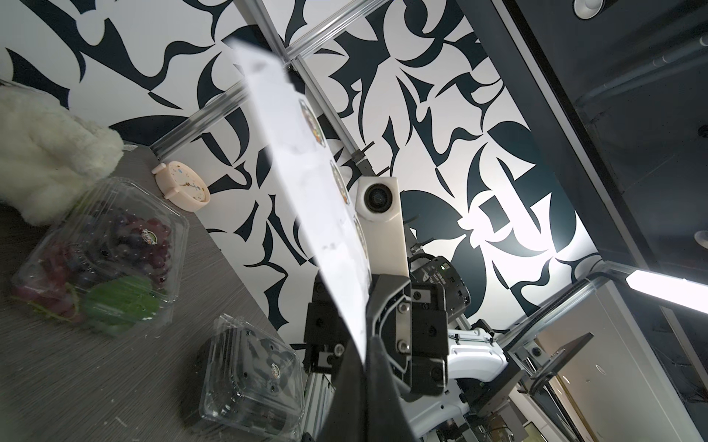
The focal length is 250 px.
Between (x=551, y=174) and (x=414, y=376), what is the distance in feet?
2.766

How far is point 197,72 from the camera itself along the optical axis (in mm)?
585

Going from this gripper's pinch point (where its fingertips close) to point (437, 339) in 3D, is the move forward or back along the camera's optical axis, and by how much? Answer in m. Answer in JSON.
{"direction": "forward", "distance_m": 0.066}

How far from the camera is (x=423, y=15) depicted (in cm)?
72.7

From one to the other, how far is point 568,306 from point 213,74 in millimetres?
1175

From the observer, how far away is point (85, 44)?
1.313 feet

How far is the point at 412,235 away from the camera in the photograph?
0.723m

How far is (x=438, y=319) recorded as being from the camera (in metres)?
0.165

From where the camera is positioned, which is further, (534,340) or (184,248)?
(534,340)

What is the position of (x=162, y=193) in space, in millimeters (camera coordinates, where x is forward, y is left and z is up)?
(584, 468, 42)

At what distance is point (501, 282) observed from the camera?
2.511ft

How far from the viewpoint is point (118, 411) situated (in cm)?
29.6

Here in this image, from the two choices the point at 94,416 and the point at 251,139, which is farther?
the point at 251,139

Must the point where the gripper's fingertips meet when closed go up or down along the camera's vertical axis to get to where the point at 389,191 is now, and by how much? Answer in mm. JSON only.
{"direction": "up", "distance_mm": 65}

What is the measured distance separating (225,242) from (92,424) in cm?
49.2

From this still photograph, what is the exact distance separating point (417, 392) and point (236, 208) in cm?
71.5

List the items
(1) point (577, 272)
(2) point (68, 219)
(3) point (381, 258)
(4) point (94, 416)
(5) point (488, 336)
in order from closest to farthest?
(3) point (381, 258)
(4) point (94, 416)
(2) point (68, 219)
(5) point (488, 336)
(1) point (577, 272)

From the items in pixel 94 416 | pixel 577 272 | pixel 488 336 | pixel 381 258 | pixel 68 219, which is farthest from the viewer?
pixel 577 272

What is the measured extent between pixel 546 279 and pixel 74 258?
1036 mm

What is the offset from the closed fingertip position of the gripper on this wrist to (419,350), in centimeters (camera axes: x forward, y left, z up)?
(6.4, -3.8, -3.3)

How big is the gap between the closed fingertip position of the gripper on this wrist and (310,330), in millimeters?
81

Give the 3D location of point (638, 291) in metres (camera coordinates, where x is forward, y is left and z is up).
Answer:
(0.653, -0.735, -0.196)

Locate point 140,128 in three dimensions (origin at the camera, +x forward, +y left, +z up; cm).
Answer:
(61.1, 54.5, 19.6)

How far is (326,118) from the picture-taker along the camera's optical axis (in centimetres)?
72.6

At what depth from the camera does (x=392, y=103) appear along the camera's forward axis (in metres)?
0.734

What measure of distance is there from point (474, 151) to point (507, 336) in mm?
548
